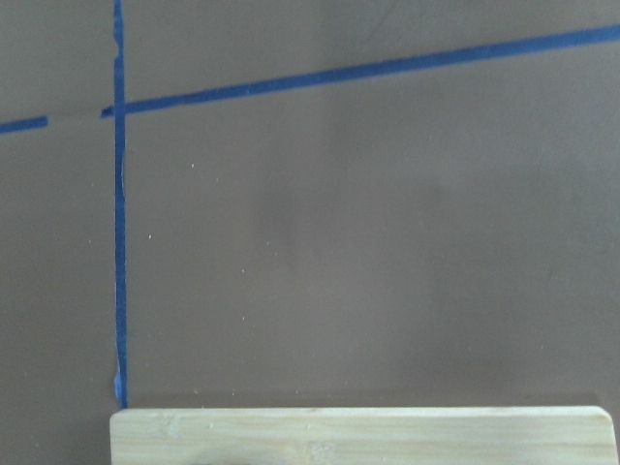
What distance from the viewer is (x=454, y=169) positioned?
0.987ft

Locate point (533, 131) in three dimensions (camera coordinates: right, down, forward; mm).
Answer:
(144, -65, 290)

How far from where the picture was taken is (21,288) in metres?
0.385

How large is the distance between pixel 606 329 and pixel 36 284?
429 millimetres

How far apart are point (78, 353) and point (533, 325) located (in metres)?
0.343

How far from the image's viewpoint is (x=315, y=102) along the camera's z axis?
0.328 metres

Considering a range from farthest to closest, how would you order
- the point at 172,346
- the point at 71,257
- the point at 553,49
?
1. the point at 71,257
2. the point at 172,346
3. the point at 553,49

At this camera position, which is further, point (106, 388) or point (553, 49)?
point (106, 388)

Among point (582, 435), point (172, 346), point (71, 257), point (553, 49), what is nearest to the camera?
point (582, 435)

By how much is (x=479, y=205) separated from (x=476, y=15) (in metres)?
0.130

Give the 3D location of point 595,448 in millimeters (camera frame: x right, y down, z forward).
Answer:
(164, 126, 257)

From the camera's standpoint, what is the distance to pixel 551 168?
286 millimetres

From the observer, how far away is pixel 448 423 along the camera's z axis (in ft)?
0.914

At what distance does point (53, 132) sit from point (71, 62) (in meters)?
0.062

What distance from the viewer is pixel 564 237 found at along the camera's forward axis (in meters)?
0.282

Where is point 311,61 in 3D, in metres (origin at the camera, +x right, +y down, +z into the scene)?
(0.000, -0.125, 0.331)

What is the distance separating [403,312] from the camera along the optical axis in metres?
0.303

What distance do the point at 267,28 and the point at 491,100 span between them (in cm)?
17.3

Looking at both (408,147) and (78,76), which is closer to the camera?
(408,147)

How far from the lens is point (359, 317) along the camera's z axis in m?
0.310

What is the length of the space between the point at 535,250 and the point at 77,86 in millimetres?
382

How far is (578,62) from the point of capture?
28.6 centimetres

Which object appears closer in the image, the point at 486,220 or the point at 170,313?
the point at 486,220
